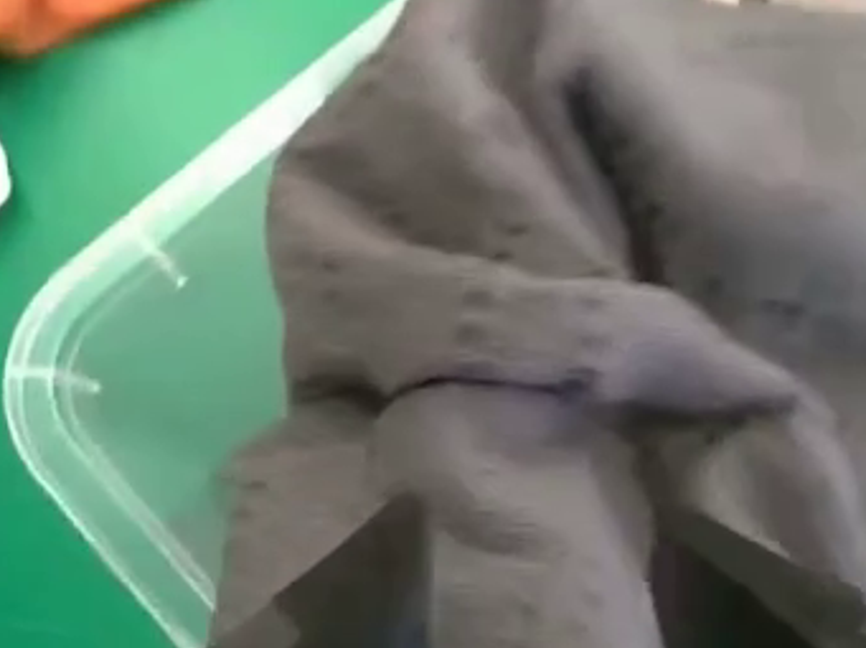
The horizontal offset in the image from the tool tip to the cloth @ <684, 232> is 0.041 m right.
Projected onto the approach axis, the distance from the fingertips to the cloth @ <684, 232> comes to 0.096 m.
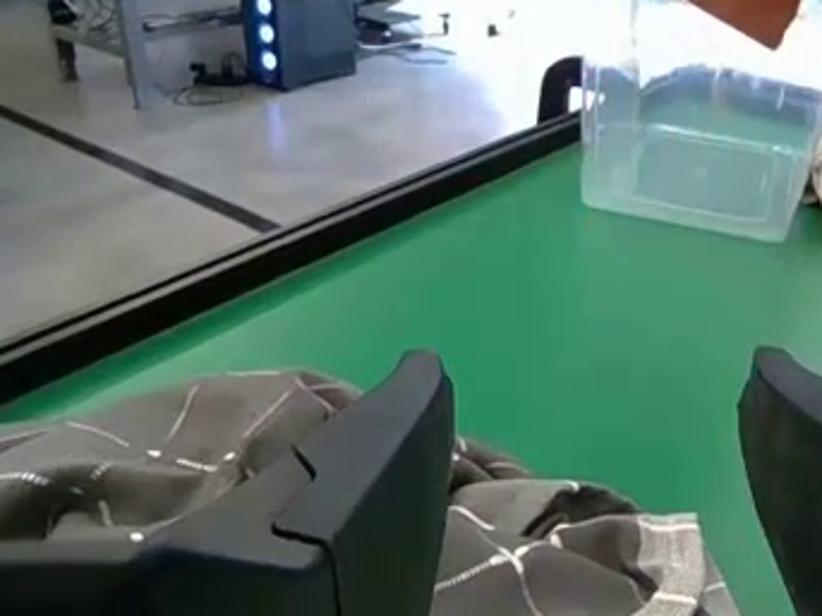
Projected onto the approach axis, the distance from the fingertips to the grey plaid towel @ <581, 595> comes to 0.084 m.
